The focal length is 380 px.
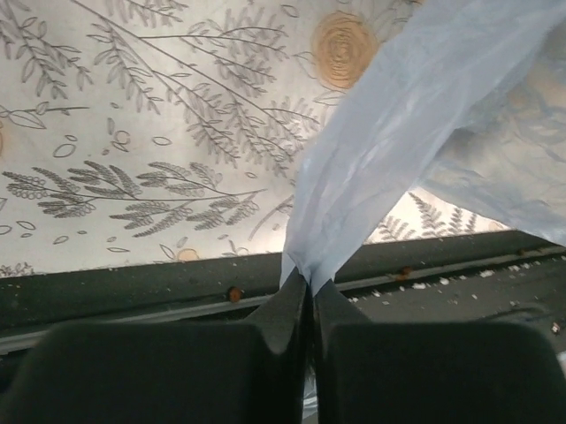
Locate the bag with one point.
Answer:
[435, 150]

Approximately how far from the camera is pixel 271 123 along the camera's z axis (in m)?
0.201

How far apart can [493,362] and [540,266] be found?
37.4cm

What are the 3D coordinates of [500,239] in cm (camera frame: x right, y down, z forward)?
(18.2, 2.3, 30.2)

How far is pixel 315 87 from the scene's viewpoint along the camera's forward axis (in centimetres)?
20.4

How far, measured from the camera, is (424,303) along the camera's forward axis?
0.929 feet

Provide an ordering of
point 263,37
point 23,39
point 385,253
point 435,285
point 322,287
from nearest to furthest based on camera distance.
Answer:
point 322,287 → point 23,39 → point 263,37 → point 385,253 → point 435,285

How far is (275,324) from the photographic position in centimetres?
8.4

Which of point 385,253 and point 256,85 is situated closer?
point 256,85

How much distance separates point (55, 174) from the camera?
0.172 metres

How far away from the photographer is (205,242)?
0.674 ft

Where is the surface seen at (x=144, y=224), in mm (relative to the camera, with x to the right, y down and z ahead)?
(-67, 6, 191)

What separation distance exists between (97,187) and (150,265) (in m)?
0.047

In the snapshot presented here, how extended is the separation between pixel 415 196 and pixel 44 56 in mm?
212

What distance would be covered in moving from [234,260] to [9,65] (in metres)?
0.130

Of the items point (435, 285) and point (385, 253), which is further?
point (435, 285)

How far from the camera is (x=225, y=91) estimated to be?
0.617 ft

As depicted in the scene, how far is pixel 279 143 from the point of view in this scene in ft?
0.674
